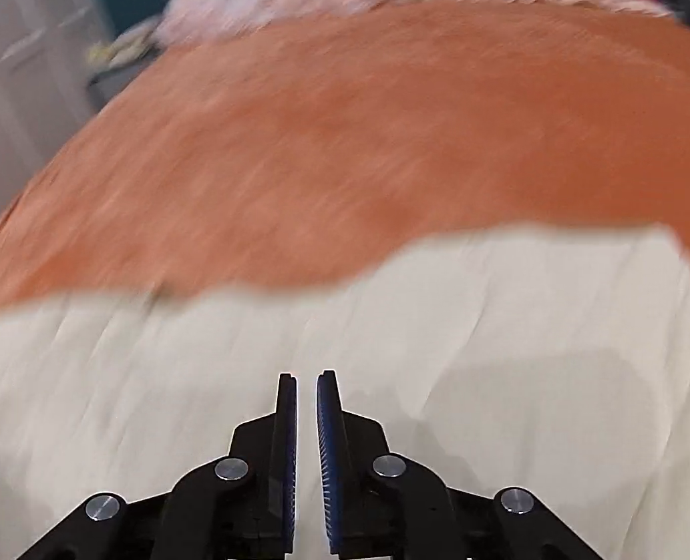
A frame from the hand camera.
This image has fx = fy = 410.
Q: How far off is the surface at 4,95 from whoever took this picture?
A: The depth is 98.4 cm.
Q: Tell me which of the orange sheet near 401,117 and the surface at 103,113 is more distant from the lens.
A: I think the surface at 103,113.
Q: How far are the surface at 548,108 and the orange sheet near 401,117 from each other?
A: Just about 18.5 cm.
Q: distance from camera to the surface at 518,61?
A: The surface at 518,61 sits about 55.2 cm away.
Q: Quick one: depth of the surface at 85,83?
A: I'd estimate 145.2 cm.
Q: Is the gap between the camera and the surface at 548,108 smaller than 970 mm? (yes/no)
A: Yes
